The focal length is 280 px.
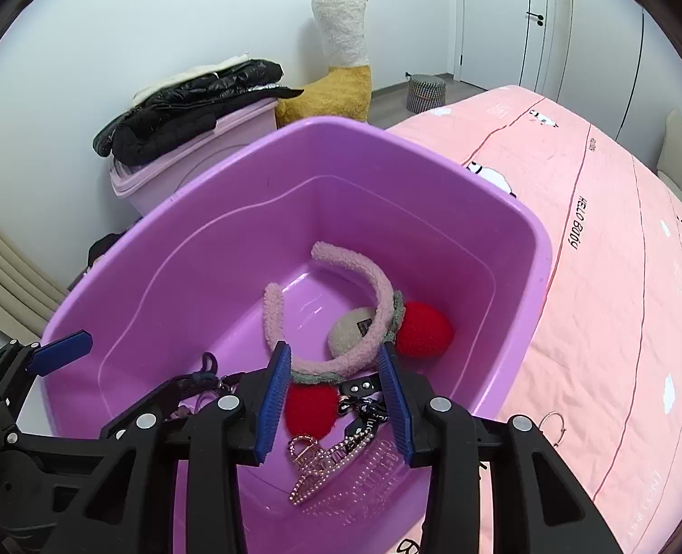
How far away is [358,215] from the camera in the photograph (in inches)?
11.82

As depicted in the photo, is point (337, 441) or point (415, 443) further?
point (337, 441)

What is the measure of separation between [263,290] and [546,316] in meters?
0.38

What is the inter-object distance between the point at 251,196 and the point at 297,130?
76 millimetres

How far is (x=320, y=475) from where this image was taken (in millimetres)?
214

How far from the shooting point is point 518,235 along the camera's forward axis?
6.92 inches

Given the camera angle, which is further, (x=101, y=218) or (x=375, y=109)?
(x=375, y=109)

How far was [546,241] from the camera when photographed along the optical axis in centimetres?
15.7

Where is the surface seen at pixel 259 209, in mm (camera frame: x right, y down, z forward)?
(-79, -67, 259)

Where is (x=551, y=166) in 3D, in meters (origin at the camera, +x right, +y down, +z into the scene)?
(0.515, -0.274, 0.493)

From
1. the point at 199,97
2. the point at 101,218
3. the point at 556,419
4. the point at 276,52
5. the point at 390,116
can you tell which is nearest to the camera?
the point at 556,419

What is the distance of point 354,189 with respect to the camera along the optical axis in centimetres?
27.9

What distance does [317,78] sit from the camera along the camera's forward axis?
4.701 feet

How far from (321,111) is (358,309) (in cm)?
120.1

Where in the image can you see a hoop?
(554,426)

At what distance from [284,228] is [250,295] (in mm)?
88

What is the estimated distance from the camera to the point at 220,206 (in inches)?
8.71

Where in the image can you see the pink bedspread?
(604, 295)

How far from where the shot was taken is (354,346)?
0.834 feet
